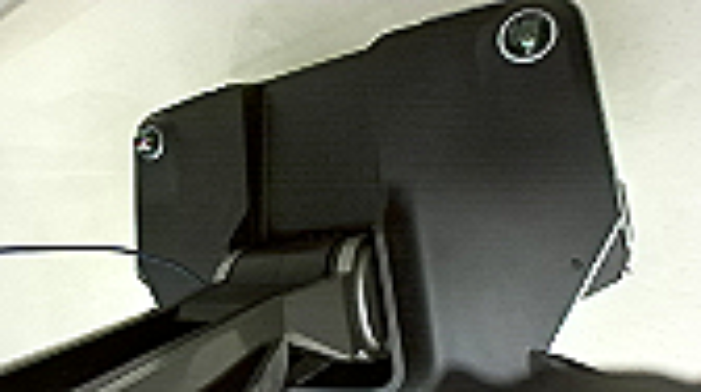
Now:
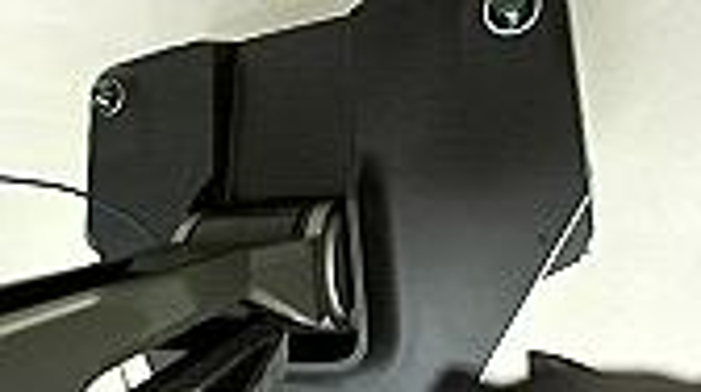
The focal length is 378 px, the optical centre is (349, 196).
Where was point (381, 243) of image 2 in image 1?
[412, 275]
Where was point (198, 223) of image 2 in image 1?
[236, 260]
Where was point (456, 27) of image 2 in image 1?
[473, 57]
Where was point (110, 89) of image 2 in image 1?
[151, 135]
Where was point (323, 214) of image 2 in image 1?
[352, 251]
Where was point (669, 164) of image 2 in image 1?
out of view
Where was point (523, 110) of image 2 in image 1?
[546, 136]
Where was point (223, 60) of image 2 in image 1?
[251, 102]
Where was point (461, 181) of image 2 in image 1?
[487, 210]
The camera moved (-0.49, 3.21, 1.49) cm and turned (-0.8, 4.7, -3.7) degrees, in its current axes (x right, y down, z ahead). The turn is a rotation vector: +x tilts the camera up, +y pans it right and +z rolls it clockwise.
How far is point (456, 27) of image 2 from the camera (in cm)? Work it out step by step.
In image 1: (473, 57)
Lens distortion: small
Without the rotation = (473, 57) rotated by (0.8, -4.7, 3.7) degrees = (449, 62)
Disparity in y = 62 - 27 = 35 px
Pixels from centre = 62 - 196 = -134 px
Depth = (focal length × move down - pixels from centre × move ahead) / disparity = (378 × 3.21 - (-134) × 1.49) / 35 = (1213.38 - (-199.66)) / 35 = 1413.04 / 35 = 40.4 cm
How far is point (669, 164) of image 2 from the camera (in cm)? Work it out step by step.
In image 1: out of view, so can't triangulate
Depth by eye ≈ 55.2 cm
